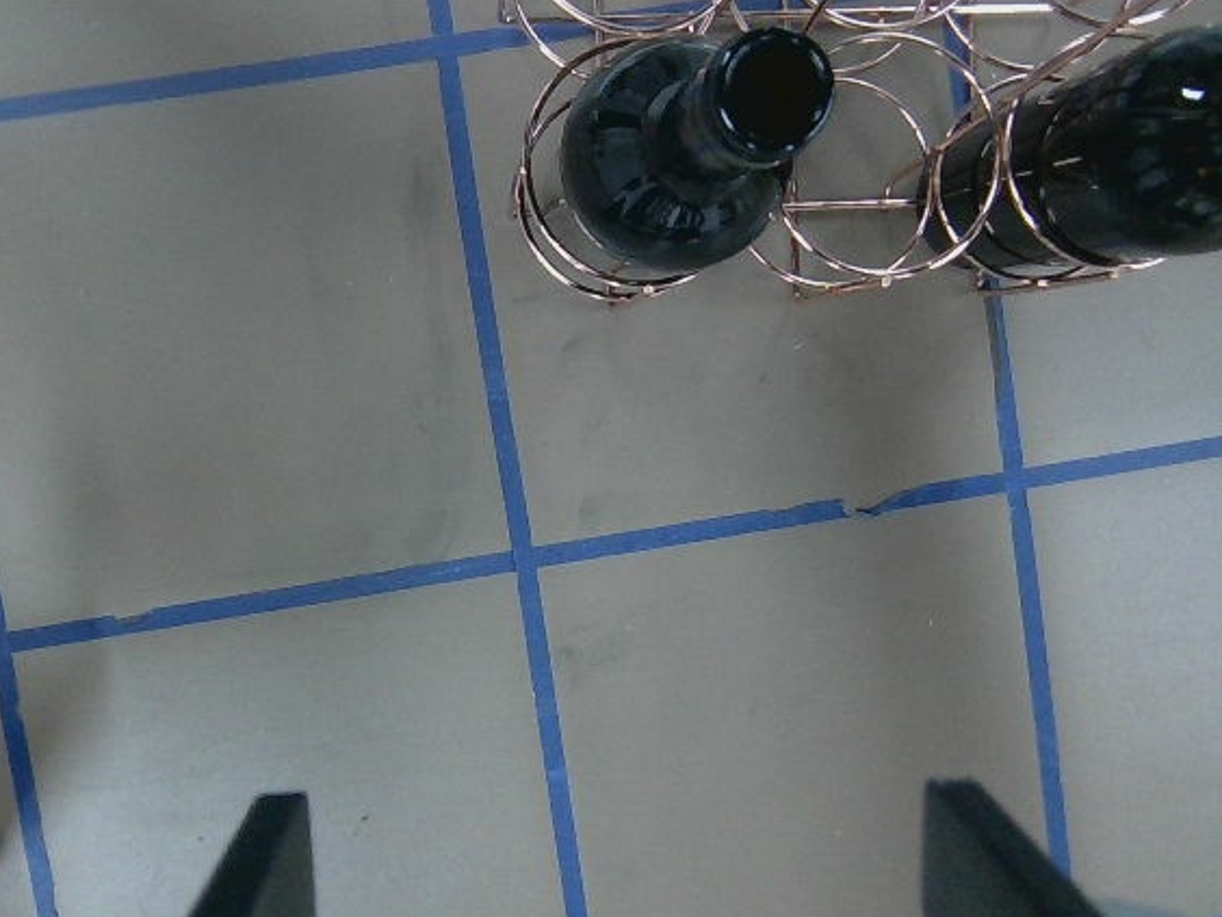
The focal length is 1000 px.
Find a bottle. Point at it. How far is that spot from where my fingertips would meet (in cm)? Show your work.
Where the fingertips would meet: at (611, 808), depth ≈ 16.0 cm
Bottle: at (683, 139), depth ≈ 25.0 cm
Forward = object depth − fingertip depth = 25.0 − 16.0 = 9.0 cm
Right of the fingertips ≈ 2.4 cm
Down from the fingertips ≈ -13.3 cm
Straight-line distance = √(forward² + right² + down²) = √(9.0² + 2.4² + (-13.3)²) = 16.2 cm
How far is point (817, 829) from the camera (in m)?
0.48
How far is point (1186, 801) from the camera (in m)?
0.49
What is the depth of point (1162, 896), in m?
0.49
